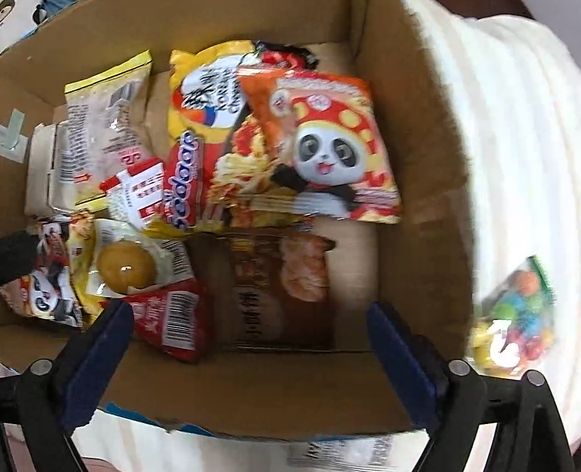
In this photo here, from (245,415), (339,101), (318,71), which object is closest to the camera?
(245,415)

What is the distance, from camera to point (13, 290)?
0.192 metres

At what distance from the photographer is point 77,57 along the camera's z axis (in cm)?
19.6

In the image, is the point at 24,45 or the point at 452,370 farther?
the point at 24,45

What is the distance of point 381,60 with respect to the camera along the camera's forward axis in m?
0.168

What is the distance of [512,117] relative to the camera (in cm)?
20.2

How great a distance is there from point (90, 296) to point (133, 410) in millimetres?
131

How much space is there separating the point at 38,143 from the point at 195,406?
0.303 metres

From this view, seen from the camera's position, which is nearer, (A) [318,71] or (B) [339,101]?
(B) [339,101]

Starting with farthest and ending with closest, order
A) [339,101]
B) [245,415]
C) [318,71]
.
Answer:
[318,71] → [339,101] → [245,415]

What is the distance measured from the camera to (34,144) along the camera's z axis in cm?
23.3

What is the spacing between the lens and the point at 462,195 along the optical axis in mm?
110

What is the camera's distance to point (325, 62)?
227 mm

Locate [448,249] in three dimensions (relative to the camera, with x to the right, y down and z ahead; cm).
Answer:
(7.0, 0.6, 12.3)

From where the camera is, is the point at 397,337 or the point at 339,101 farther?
the point at 339,101

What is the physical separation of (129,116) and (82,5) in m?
0.110

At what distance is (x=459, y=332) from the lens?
112 millimetres

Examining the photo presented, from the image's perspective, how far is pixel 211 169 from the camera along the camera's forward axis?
187 millimetres

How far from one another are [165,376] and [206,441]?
122 mm

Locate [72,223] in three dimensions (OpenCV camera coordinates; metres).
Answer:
(-0.170, -0.008, 0.198)

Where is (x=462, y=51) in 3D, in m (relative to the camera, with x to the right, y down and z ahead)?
(0.162, -0.162, 0.209)

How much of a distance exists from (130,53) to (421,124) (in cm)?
24.2

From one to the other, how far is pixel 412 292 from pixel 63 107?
37.6 cm
